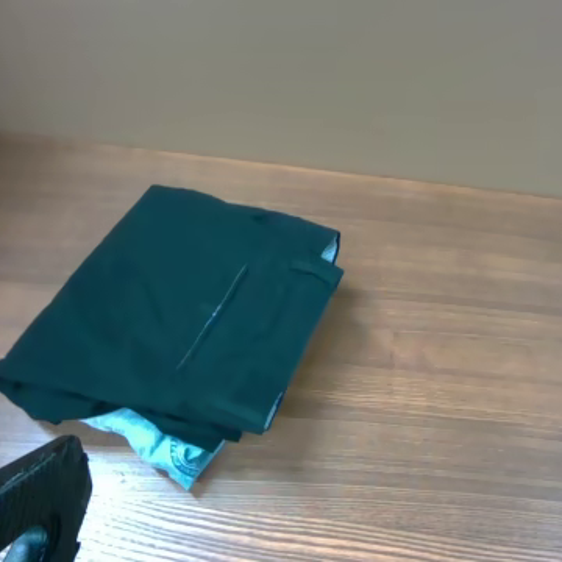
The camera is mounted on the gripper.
Q: Does the TCP fall short of the black fabric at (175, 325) after 700 millimeters along its heading? True or false?
A: false
Q: How much lateral travel brings the tool tip in line with the black fabric (millimeters)?
A: Roughly 159 millimeters left for the black fabric.
